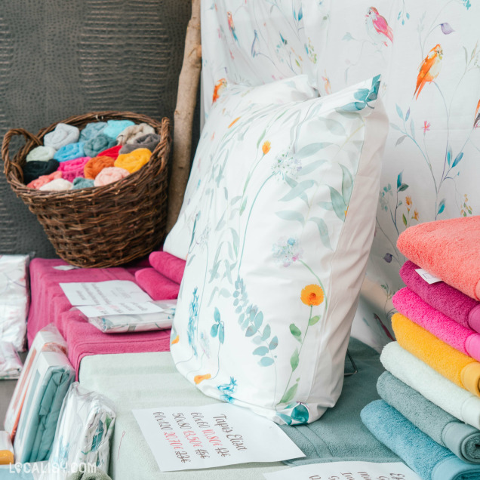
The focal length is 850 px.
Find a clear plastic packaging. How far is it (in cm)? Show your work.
Location: (29, 367)
Endpoints: (5, 429), (53, 325)
Span in pixels = √((53 - 5)² + (429 - 325)²) = 115 px
Real span ≈ 20.8 cm
Distance = focal length × real span / span in pixels = 850 × 20.8 / 115 = 153.7 cm
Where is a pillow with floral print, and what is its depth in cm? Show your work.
Location: (277, 245)
Endpoints: (250, 405), (304, 79)
Span in pixels = √((304 - 250)² + (405 - 79)²) = 330 px
Real span ≈ 47.9 cm
Distance = focal length × real span / span in pixels = 850 × 47.9 / 330 = 123.4 cm
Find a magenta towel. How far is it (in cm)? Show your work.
Location: (156, 284)
Endpoints: (135, 273), (177, 296)
Span in pixels = √((177 - 135)² + (296 - 273)²) = 48 px
Real span ≈ 10.4 cm
Distance = focal length × real span / span in pixels = 850 × 10.4 / 48 = 184.2 cm
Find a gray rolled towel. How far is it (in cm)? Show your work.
Location: (143, 143)
Endpoints: (120, 150), (161, 137)
Span in pixels = √((161 - 120)² + (150 - 137)²) = 43 px
Real span ≈ 10.6 cm
Distance = focal length × real span / span in pixels = 850 × 10.6 / 43 = 209.5 cm
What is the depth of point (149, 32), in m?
2.381
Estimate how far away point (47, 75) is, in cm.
231.6
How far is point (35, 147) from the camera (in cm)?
224.8
